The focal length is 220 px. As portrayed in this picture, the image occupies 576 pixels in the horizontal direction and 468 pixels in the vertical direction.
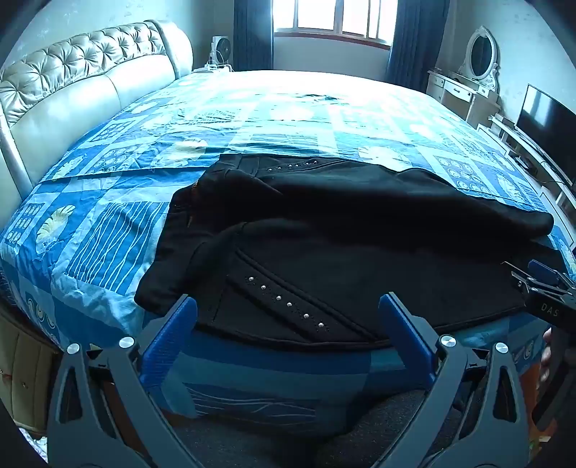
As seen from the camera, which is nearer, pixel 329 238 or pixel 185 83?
pixel 329 238

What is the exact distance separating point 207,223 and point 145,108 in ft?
2.88

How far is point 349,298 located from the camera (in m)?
0.20

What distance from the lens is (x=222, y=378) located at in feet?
0.53

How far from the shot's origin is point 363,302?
19.4 cm

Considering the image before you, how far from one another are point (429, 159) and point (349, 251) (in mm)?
387

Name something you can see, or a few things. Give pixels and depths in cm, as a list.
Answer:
- limp black pants (342, 230): 25.1 cm
- bed (107, 215): 27.5 cm

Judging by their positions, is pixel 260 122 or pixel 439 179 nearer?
pixel 439 179

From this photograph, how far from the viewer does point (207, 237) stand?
0.763ft

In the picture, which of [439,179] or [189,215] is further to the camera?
[439,179]

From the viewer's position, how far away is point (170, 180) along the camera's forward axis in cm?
34.2

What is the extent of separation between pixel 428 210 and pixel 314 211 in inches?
6.33

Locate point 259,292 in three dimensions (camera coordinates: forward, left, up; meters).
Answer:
(0.197, 0.026, -0.054)

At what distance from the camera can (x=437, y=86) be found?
6.104 feet

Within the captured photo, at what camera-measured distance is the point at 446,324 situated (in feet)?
0.58

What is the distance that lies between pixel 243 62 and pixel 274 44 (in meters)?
0.47

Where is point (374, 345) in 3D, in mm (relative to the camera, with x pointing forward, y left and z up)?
(168, -76, -99)

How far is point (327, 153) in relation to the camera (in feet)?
1.31
